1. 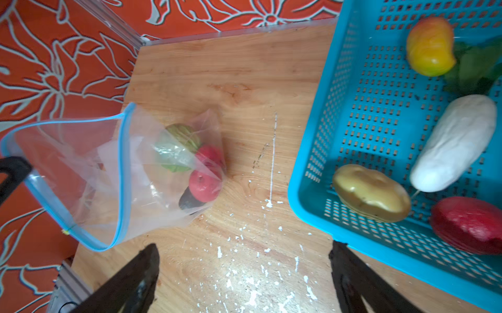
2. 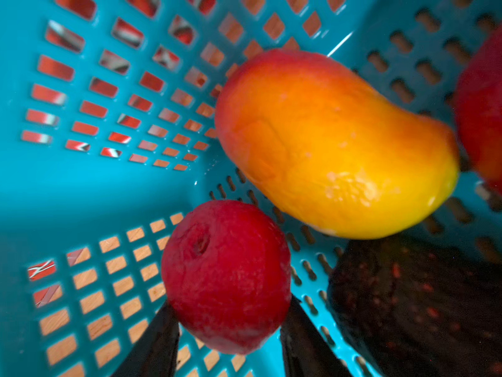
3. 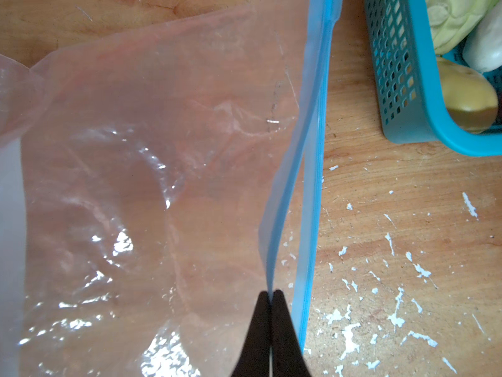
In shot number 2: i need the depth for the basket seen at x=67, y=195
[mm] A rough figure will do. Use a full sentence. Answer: The basket seen at x=67, y=195 has a depth from the camera of 96 millimeters.
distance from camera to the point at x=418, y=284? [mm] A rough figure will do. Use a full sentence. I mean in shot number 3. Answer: The point at x=418, y=284 lies at roughly 215 millimeters from the camera.
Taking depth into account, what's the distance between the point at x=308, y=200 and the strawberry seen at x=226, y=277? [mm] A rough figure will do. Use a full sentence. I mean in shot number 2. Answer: The Euclidean distance from the point at x=308, y=200 to the strawberry seen at x=226, y=277 measures 38 millimeters.
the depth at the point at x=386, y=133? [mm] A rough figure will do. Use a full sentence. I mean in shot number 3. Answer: The distance between the lens and the point at x=386, y=133 is 218 millimeters.
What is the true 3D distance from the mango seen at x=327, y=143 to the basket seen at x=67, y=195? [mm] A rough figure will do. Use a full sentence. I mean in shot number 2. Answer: A straight line from the mango seen at x=327, y=143 to the basket seen at x=67, y=195 would be 119 millimeters long.
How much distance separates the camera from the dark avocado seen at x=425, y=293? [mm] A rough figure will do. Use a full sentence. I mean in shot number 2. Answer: The dark avocado seen at x=425, y=293 lies at roughly 63 millimeters from the camera.
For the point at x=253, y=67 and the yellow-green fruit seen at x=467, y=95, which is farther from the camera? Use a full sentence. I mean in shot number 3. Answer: Given the point at x=253, y=67 and the yellow-green fruit seen at x=467, y=95, the farther one from the lens is the point at x=253, y=67.
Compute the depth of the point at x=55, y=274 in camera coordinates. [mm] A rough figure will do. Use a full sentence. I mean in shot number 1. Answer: The depth of the point at x=55, y=274 is 551 millimeters.
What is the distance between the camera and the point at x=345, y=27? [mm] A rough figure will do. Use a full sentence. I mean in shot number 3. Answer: The z-distance from the camera to the point at x=345, y=27 is 243 millimeters.
